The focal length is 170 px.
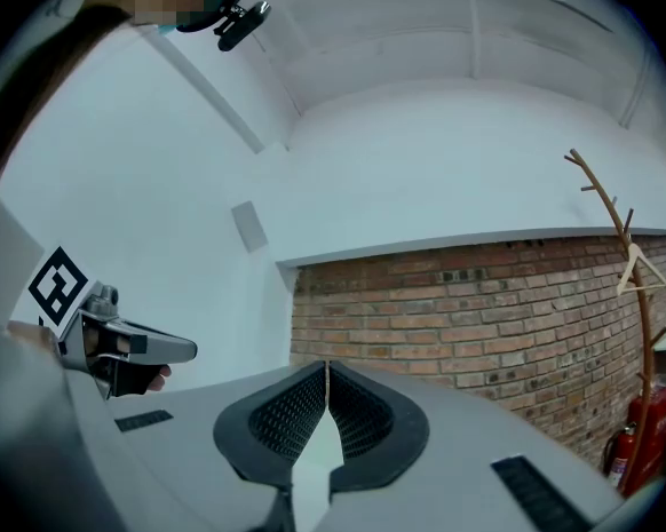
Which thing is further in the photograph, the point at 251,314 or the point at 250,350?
the point at 251,314

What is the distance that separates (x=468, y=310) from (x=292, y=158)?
4.385 ft

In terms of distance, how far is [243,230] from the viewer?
78.6 centimetres

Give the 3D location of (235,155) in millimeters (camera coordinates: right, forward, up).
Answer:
(-531, 790, 612)

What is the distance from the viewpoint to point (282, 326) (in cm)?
76.9

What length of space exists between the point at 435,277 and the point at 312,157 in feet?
3.234

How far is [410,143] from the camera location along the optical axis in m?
0.767

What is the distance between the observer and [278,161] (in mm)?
932

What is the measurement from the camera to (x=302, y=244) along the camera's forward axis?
773 mm

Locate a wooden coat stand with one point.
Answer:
[615, 228]

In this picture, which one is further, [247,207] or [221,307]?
[247,207]

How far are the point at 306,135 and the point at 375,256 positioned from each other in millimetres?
1131

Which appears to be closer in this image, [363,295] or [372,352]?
[372,352]

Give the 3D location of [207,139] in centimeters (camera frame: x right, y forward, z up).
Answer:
(-60.9, 63.5, 63.1)

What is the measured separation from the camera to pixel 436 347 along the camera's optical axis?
1.811 feet

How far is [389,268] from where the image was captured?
2.422 feet

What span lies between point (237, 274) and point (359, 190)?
0.687 meters

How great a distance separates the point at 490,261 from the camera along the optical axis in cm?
57.6
